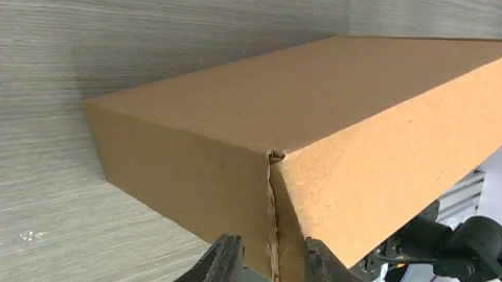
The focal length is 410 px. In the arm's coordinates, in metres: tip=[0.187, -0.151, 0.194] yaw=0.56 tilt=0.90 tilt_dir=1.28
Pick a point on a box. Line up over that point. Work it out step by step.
Box: at (326, 140)
Where the gripper would land: (243, 229)
Gap right in the picture ≈ 0.023 m
Gap up in the picture ≈ 0.035 m
Picture right, in the arm's axes = (cos(yaw), sin(yaw)) = (cos(0.56), sin(0.56)) = (0.847, 0.531)
Picture up, in the arm's axes = (-sin(yaw), cos(yaw)) = (-0.531, 0.847)
Move = gap right × picture right + gap up × picture up = 0.023 × (0.847, 0.531) + 0.035 × (-0.531, 0.847) = (0.001, 0.042) m
Target = tip + move = (0.187, -0.151) + (0.001, 0.042) = (0.188, -0.109) m
Length of the move = √(0.001² + 0.042²) = 0.042 m
Lined up to begin with (within 0.02 m)? 0.042 ≥ 0.02, so no
